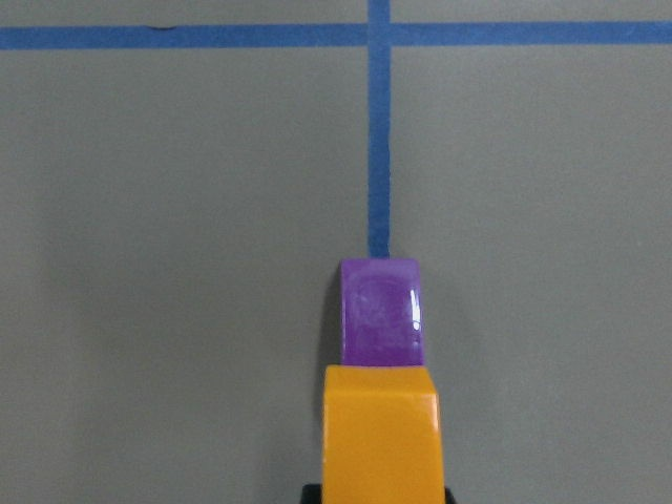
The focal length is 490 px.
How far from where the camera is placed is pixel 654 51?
0.692 ft

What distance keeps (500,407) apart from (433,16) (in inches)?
6.86

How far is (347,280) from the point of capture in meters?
0.192

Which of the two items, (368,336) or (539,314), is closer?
(368,336)

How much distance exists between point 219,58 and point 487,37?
0.384 ft

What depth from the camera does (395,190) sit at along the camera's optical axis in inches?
8.39

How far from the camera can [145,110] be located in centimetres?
21.3

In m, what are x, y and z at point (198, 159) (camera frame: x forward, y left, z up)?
(0.213, 0.061, 0.040)

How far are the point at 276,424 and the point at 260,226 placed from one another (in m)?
0.088

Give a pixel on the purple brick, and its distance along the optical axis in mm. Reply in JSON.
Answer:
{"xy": [380, 311], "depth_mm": 189}

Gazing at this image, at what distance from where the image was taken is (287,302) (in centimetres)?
21.4

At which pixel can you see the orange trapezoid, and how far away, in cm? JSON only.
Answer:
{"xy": [378, 433], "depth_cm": 13.4}

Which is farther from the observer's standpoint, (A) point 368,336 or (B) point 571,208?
(B) point 571,208

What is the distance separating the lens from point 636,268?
8.39 inches

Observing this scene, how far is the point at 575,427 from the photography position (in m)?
0.215

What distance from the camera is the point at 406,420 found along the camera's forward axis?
13.6 centimetres

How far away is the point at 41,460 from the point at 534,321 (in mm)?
228

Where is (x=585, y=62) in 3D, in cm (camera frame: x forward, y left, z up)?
(21.1, -10.8, 8.2)
